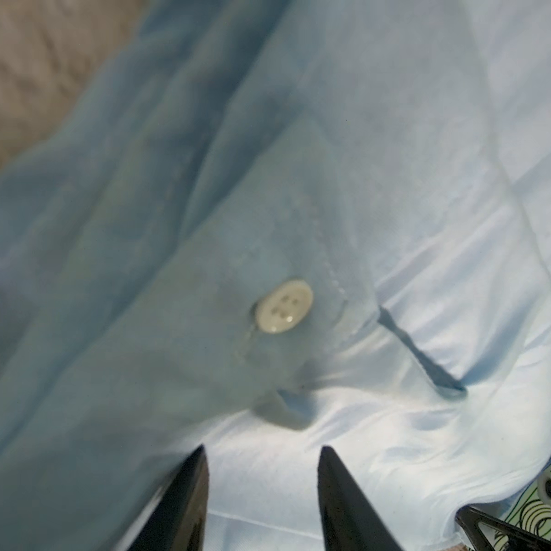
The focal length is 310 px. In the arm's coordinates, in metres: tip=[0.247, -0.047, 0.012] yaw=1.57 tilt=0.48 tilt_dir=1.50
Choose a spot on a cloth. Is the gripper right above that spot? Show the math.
Cloth: at (449, 159)
Going straight down, the gripper lands at: (237, 421)
Error right in the image ≈ 0.052 m
Error up in the image ≈ 0.078 m
Image right, in the arm's axes = (cos(yaw), sin(yaw)) = (cos(1.57), sin(1.57)) = (0.001, 1.000)
Image up, in the arm's axes = (-sin(yaw), cos(yaw)) = (-1.000, 0.001)
Move = error right × image right + error up × image up = 0.052 × (0.001, 1.000) + 0.078 × (-1.000, 0.001) = (-0.078, 0.052) m
New position = tip + move = (0.247, -0.047) + (-0.078, 0.052) = (0.169, 0.005) m
Length of the move = √((-0.078)² + 0.052²) = 0.094 m
Lined up (within 0.02 m)? 0.094 ≥ 0.02, so no
